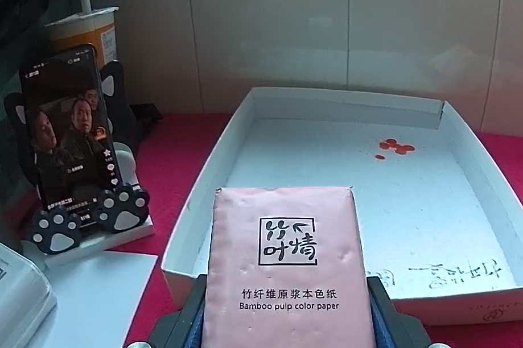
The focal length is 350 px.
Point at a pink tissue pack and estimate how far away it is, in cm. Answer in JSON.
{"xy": [286, 319], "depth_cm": 9.2}
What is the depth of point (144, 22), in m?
0.40
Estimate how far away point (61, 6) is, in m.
0.32
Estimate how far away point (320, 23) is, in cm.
38.5
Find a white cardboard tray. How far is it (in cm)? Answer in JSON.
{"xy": [451, 242], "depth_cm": 26.0}
